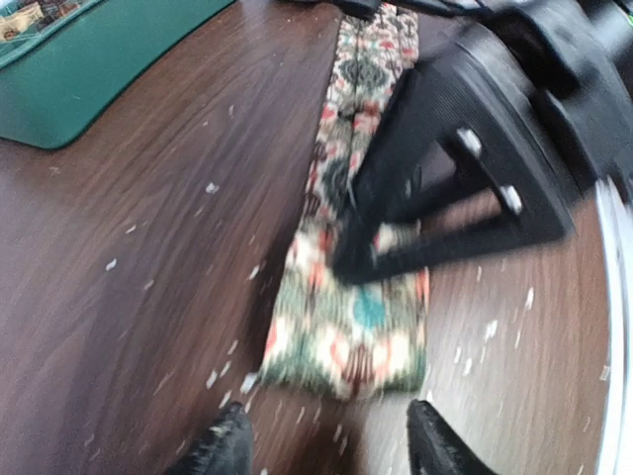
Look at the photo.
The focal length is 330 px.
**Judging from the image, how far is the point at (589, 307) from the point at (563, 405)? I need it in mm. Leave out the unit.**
63

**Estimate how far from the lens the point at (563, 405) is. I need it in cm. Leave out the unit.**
12.5

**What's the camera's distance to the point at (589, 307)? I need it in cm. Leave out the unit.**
15.2

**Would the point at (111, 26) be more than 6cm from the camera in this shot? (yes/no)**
yes

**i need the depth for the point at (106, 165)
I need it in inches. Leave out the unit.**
6.8

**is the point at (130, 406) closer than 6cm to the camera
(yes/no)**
no

